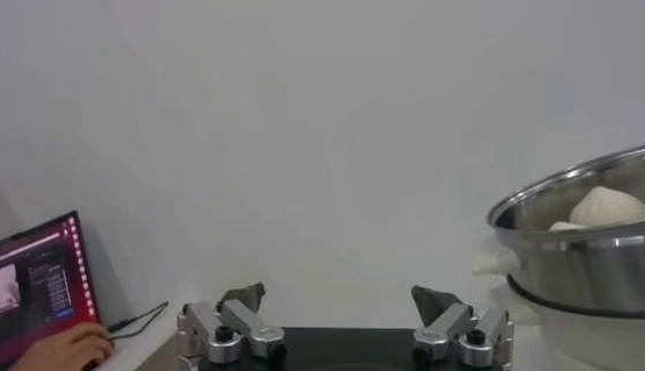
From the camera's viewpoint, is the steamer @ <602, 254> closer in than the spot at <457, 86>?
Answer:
Yes.
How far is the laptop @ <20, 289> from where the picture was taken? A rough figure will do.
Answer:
74 cm.
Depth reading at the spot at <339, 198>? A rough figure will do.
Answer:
71 cm.
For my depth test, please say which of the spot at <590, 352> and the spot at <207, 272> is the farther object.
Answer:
The spot at <207, 272>.
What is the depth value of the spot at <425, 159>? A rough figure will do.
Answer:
69 cm.
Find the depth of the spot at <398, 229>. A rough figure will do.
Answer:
70 cm.
